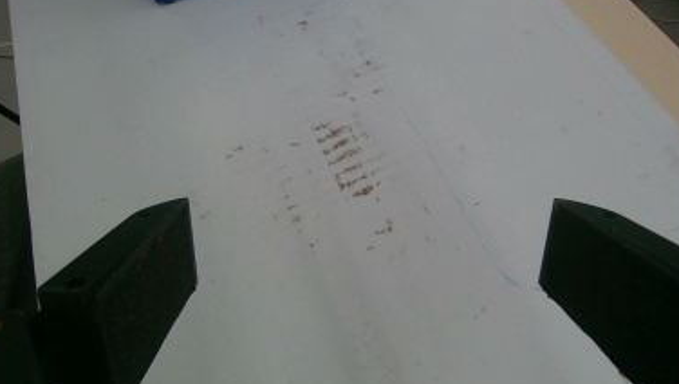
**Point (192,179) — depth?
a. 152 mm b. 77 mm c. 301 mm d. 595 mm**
c.

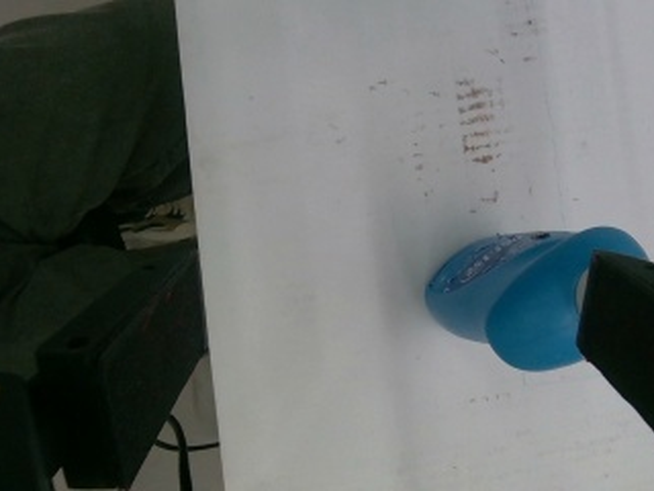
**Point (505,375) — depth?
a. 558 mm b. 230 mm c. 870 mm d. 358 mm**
d.

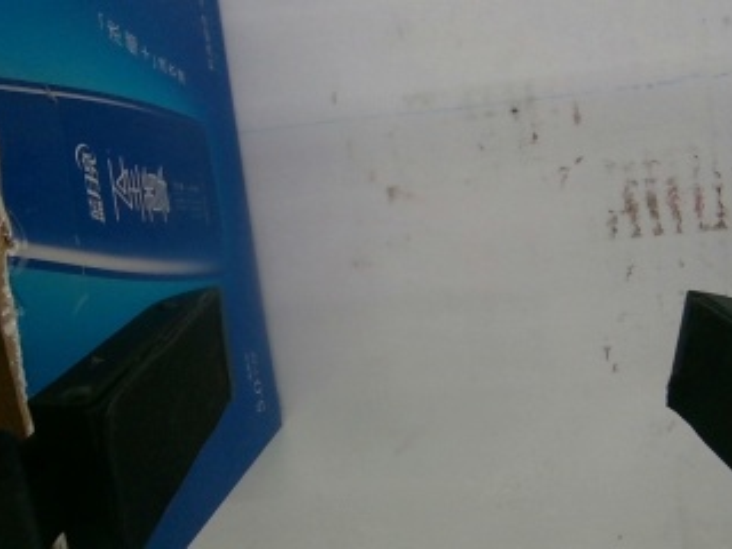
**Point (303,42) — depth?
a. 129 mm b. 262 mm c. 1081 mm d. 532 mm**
b.

